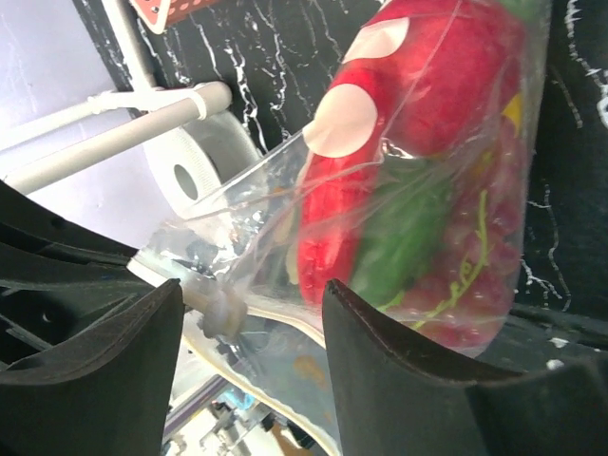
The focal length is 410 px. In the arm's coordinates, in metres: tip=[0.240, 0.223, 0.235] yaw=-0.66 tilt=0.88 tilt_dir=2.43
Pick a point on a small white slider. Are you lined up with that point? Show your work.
Small white slider: at (219, 309)
Where the gripper would land if lowered straight down: (298, 252)
Offset right in the picture ≈ -0.003 m
Offset up in the picture ≈ -0.007 m
Picture right, in the arm's axes = (cos(yaw), sin(yaw)) = (cos(-0.66), sin(-0.66)) = (0.790, -0.613)
Picture up, in the arm's axes = (-sin(yaw), cos(yaw)) = (0.613, 0.790)
Move = offset right × picture right + offset up × picture up = -0.003 × (0.790, -0.613) + (-0.007) × (0.613, 0.790) = (-0.007, -0.004) m
Goal = tip + move = (0.240, 0.223) + (-0.007, -0.004) = (0.233, 0.219) m
Distance to move = √((-0.007)² + (-0.004)²) = 0.008 m
Lined up (within 0.02 m)? 0.008 < 0.02, so yes
